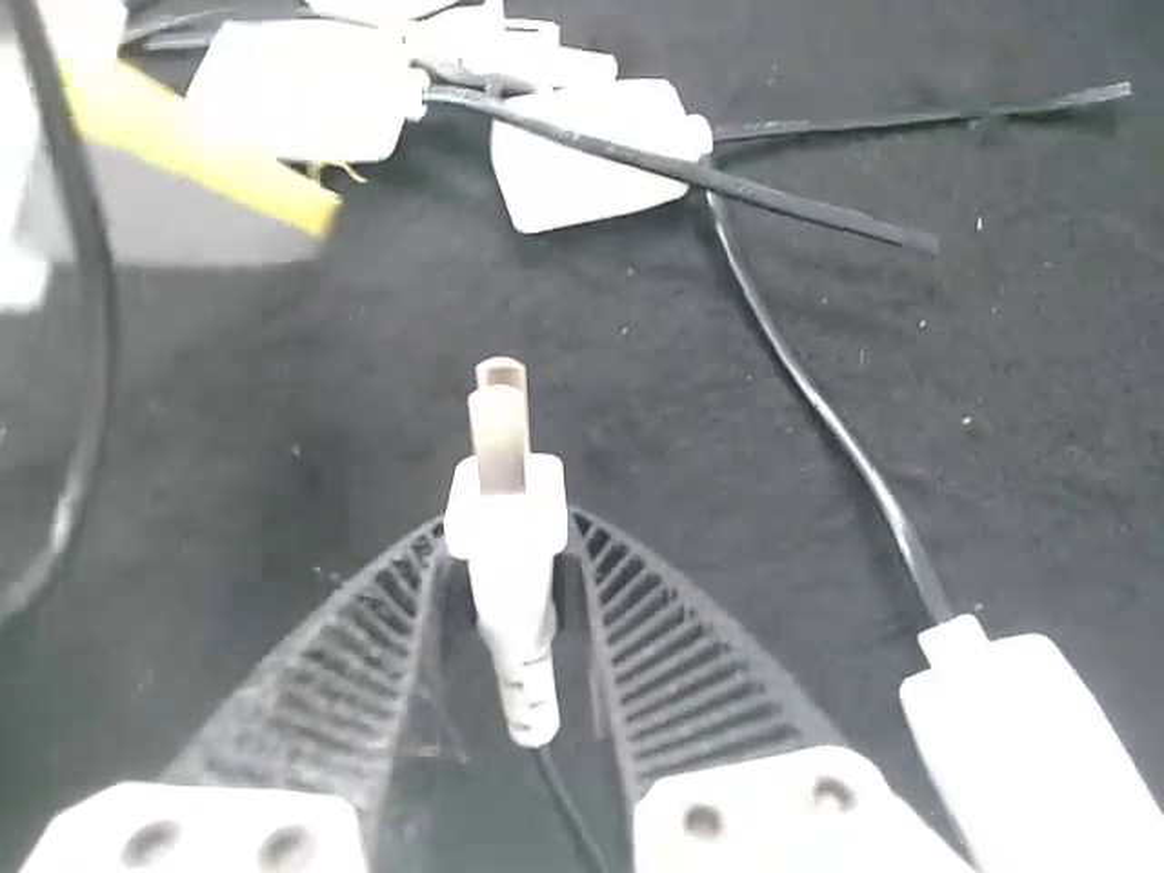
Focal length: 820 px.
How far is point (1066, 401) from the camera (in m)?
0.210
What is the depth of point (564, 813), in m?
0.165
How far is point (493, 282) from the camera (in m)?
0.213
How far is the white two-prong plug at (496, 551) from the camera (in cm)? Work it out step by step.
True span: about 1.6 cm
Edges: (450, 551), (561, 551)
Apparent span = 561 - 450 = 111 px
Depth = focal length * true span / apparent span = 820 * 1.6 / 111 = 11.8 cm
